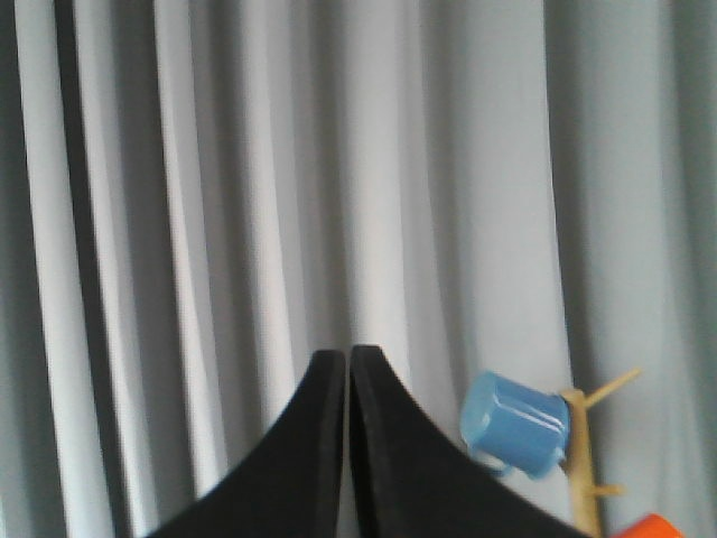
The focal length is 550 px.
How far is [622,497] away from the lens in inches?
24.88

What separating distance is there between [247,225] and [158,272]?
0.103m

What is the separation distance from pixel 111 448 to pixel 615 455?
549 mm

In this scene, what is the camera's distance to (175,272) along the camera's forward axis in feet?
1.899

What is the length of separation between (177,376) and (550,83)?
51.8 centimetres

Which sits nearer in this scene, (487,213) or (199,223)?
(199,223)

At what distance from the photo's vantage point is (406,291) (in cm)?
58.7

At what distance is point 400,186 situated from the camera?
0.596m

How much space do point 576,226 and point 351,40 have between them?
0.327 meters

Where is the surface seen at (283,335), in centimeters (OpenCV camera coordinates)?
(-7.8, 9.5, 57.2)

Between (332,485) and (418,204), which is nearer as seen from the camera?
(332,485)

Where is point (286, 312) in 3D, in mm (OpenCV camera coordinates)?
(-76, 71, 573)

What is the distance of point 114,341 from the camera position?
0.550m

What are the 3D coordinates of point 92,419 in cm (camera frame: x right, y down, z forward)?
(-26.2, 17.2, 54.5)

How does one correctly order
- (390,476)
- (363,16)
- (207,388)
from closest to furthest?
(390,476), (207,388), (363,16)

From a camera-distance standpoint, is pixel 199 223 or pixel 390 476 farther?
pixel 199 223

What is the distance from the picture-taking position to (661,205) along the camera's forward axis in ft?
1.969

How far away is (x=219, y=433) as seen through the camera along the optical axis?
559 mm

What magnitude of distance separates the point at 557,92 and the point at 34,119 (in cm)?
55.4

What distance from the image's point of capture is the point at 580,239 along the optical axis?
0.629m

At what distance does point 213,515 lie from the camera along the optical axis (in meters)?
0.062

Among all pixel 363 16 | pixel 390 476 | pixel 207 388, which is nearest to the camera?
pixel 390 476

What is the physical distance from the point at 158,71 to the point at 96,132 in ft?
0.295
